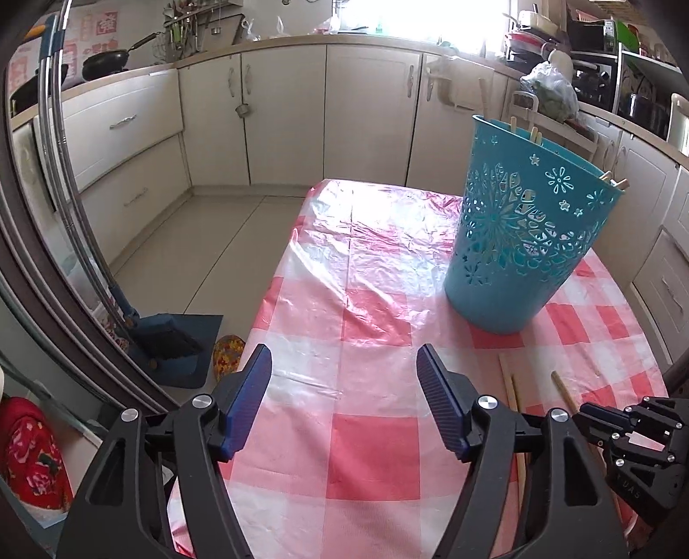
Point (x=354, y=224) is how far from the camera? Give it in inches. 12.1 inches
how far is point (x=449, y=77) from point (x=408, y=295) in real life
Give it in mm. 898 millimeters
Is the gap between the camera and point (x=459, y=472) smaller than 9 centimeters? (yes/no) no
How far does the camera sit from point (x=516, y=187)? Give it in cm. 12.9 centimeters
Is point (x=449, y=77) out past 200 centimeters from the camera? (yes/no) no
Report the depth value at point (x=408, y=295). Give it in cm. 23.3 centimeters
